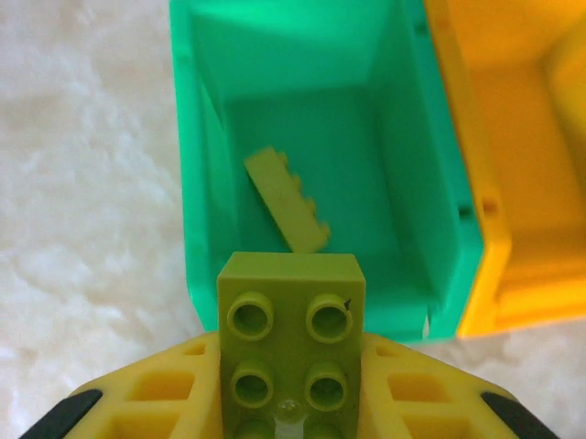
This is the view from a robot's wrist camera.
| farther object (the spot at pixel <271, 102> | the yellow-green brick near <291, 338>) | spot at pixel <271, 102> |
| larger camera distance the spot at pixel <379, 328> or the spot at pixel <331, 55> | spot at pixel <331, 55> |
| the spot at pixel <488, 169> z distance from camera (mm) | 149 |
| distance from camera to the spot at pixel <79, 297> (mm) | 221 |
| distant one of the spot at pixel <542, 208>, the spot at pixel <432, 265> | spot at pixel <542, 208> |
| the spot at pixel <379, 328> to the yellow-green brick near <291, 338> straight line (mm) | 118 |
